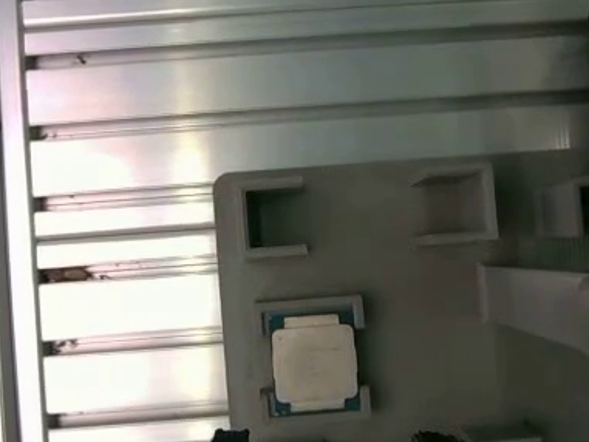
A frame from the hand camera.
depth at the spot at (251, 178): 33 centimeters
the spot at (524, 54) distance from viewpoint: 34 centimeters
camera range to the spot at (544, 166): 34 centimeters
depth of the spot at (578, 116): 34 centimeters
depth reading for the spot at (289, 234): 33 centimeters
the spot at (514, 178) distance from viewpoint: 34 centimeters
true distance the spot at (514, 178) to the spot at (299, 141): 12 centimeters
